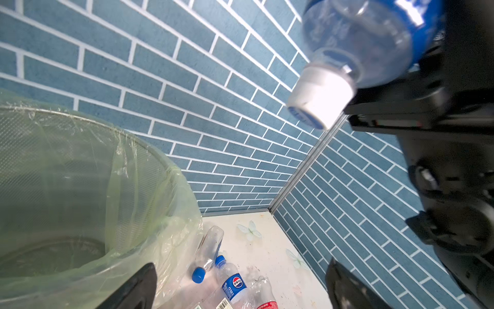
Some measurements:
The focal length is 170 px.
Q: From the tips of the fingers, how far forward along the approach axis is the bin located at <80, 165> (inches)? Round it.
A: That'd be 9 in.
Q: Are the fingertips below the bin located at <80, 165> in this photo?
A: Yes.
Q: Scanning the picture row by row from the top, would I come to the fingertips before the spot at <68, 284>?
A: Yes.
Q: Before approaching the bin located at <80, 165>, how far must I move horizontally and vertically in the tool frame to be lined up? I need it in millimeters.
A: Move the gripper 285 mm left and 46 mm down.
